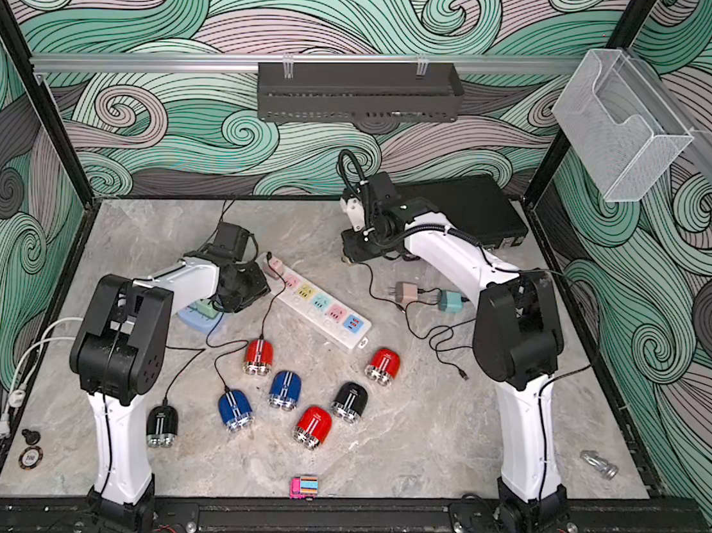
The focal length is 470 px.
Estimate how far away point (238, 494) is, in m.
0.790
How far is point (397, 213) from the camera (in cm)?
72.3
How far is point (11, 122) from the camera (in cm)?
95.2
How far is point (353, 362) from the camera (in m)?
0.940
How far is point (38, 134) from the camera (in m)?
1.053
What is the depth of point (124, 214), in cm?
120.4
